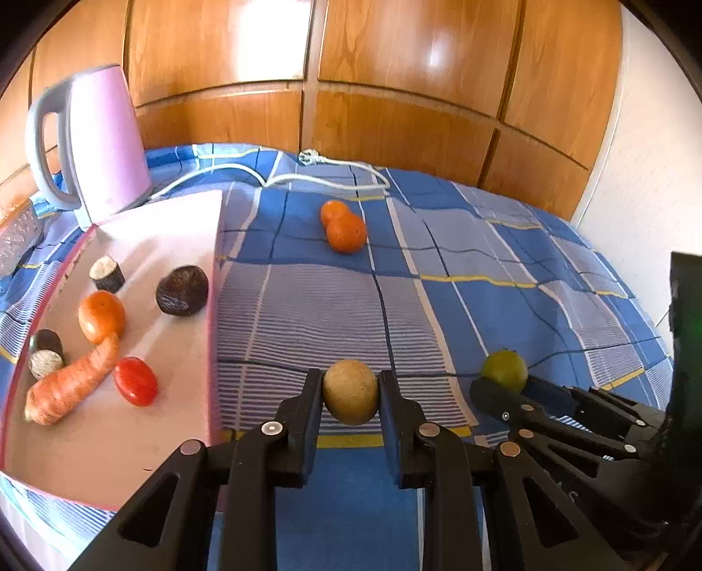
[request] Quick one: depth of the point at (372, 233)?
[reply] 11.5 inches
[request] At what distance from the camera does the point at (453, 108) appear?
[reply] 15.4 inches
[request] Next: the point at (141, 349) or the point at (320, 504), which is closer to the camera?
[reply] the point at (320, 504)
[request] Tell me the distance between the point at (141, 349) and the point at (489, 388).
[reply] 9.0 inches
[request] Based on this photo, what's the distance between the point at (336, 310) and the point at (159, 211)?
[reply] 9.4 inches
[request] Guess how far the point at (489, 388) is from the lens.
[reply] 5.4 inches
